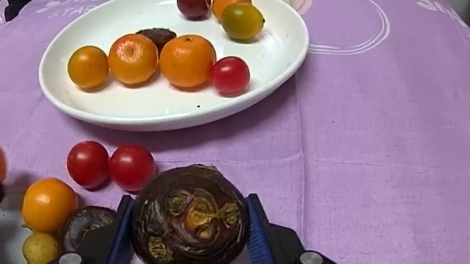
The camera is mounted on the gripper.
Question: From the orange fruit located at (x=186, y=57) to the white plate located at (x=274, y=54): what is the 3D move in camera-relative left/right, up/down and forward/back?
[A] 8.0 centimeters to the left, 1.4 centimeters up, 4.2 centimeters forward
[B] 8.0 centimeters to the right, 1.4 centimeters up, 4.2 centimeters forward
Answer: [B] 8.0 centimeters to the right, 1.4 centimeters up, 4.2 centimeters forward

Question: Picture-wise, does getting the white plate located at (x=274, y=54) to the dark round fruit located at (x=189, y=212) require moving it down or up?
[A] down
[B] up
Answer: [A] down

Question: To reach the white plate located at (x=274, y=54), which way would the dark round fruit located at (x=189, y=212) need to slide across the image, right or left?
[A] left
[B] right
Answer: [B] right

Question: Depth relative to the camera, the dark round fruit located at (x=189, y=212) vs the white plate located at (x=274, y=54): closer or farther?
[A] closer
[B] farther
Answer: [A] closer

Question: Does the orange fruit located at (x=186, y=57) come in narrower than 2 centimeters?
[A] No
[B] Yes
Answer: [A] No

